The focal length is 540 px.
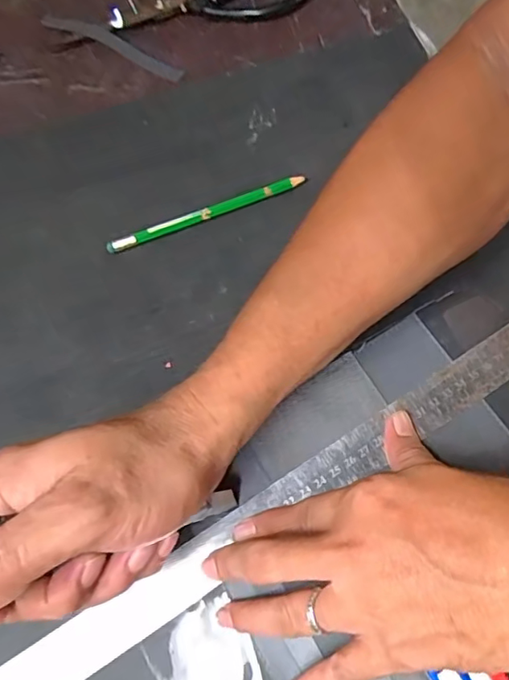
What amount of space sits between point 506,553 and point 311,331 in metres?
0.13

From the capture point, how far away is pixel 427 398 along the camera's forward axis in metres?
0.30

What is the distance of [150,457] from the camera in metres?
0.24

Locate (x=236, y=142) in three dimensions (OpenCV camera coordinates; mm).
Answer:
(-9, -143, 400)

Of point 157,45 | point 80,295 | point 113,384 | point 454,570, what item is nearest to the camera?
point 454,570

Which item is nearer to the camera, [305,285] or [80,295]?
[305,285]

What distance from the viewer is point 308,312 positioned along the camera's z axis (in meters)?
0.26

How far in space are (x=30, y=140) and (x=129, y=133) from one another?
7.7cm

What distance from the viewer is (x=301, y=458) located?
308mm

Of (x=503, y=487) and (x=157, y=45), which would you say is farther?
(x=157, y=45)

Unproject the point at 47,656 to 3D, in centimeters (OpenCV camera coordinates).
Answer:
(-9.9, 15.8, 28.8)

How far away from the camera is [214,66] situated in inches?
17.13

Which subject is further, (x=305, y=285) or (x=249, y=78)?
(x=249, y=78)

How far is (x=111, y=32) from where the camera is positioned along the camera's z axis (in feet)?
1.52

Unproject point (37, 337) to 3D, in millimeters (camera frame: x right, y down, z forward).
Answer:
(-132, -1, 372)

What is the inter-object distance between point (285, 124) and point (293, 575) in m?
0.31

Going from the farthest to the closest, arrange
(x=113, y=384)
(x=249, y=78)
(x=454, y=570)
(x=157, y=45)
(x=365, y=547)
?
(x=157, y=45)
(x=249, y=78)
(x=113, y=384)
(x=365, y=547)
(x=454, y=570)

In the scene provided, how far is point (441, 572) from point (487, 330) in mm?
168

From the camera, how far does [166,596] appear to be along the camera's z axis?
287 millimetres

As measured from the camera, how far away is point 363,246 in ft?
0.86

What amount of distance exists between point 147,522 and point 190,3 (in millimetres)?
425

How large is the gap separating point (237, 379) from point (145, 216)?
175 mm

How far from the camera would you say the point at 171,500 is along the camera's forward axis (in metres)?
0.23
